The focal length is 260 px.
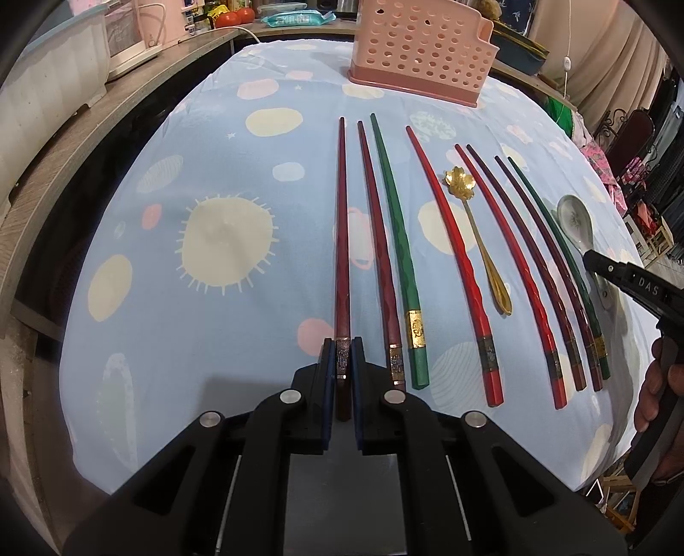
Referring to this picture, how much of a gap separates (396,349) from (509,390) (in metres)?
0.07

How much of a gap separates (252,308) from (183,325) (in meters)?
0.04

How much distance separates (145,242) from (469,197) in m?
0.24

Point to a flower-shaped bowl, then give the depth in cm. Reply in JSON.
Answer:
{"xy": [475, 223], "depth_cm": 17.2}

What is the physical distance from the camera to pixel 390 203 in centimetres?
16.9

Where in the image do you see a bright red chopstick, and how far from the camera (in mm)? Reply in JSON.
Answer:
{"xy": [464, 262], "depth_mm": 151}

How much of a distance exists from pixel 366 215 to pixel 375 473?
0.15 m

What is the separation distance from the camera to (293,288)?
137 mm

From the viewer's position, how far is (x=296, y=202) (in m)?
0.16

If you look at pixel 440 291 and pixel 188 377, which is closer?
pixel 188 377

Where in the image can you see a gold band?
(415, 329)

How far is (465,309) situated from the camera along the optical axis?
14.0cm

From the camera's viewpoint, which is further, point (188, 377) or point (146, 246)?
point (146, 246)

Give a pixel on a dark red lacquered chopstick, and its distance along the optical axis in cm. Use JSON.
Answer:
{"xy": [342, 240], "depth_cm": 15.3}

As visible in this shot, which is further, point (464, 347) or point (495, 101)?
point (495, 101)

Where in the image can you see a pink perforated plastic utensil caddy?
(421, 47)

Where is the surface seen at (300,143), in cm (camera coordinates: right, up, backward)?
(-3.4, 10.9, -19.2)

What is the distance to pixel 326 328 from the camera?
12.9cm

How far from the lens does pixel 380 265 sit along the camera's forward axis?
0.15m

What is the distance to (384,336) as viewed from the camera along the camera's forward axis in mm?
130

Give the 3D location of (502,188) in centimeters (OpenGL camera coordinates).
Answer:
(14.1, 7.9, -19.2)

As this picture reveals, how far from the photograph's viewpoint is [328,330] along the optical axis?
0.423ft

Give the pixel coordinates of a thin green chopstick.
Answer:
(569, 257)
